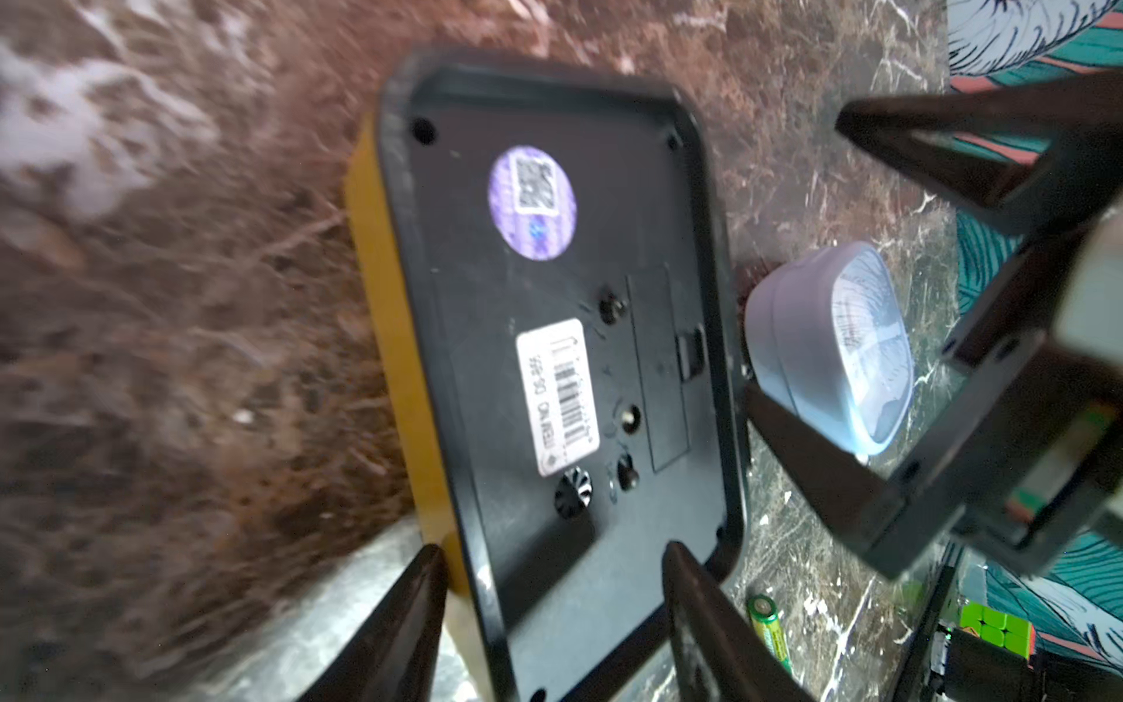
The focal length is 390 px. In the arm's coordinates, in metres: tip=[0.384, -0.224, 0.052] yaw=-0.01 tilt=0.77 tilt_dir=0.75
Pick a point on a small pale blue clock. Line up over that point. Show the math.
Small pale blue clock: at (833, 346)
Going straight down, the gripper lands at: (551, 563)
Offset right in the picture ≈ 0.146 m
Offset up in the picture ≈ 0.050 m
Picture right, in the arm's axes = (cos(yaw), sin(yaw)) = (cos(-0.01), sin(-0.01)) = (1.000, -0.010)
Picture up, in the arm's axes = (-sin(yaw), cos(yaw)) = (0.010, 1.000)
Move = offset right · picture right + offset up · picture up = 0.146 · (1.000, -0.010) + 0.050 · (0.010, 1.000) = (0.146, 0.049) m
Target = tip + move = (0.384, -0.224) + (0.146, 0.049) = (0.530, -0.175) m
Distance to move = √(0.146² + 0.049²) = 0.154 m
Lined up already (within 0.02 m)? 0.154 ≥ 0.02, so no
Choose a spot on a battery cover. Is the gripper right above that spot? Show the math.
Battery cover: at (665, 377)
Going straight down, the gripper lands at: (551, 563)
Offset right in the picture ≈ 0.040 m
Offset up in the picture ≈ 0.041 m
Picture right, in the arm's axes = (cos(yaw), sin(yaw)) = (cos(-0.01), sin(-0.01)) = (1.000, -0.010)
Picture up, in the arm's axes = (-sin(yaw), cos(yaw)) = (0.010, 1.000)
Move = offset right · picture right + offset up · picture up = 0.040 · (1.000, -0.010) + 0.041 · (0.010, 1.000) = (0.040, 0.041) m
Target = tip + move = (0.384, -0.224) + (0.040, 0.041) = (0.424, -0.183) m
Distance to move = √(0.040² + 0.041²) = 0.057 m
Lined up (within 0.02 m)? 0.057 ≥ 0.02, so no
